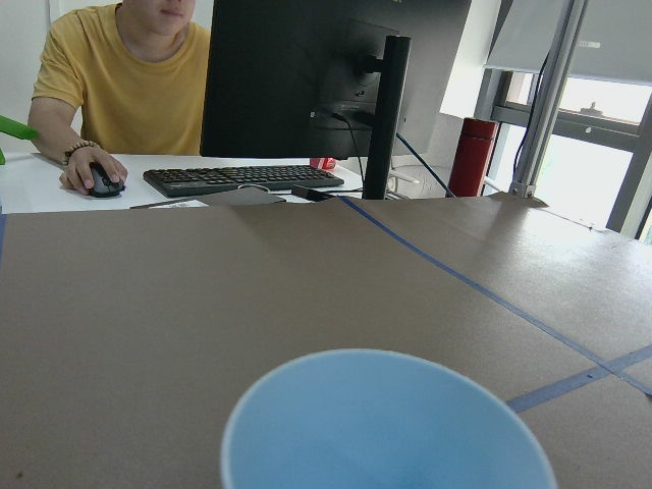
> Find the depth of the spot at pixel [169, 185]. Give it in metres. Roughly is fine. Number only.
0.90
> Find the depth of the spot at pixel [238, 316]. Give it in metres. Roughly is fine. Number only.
0.36
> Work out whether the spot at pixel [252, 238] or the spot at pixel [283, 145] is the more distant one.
spot at pixel [283, 145]
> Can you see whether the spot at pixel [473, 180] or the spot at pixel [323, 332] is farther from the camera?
spot at pixel [473, 180]
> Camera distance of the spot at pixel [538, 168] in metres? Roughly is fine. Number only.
0.83
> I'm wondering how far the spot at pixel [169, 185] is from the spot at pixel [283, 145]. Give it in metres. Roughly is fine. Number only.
0.29
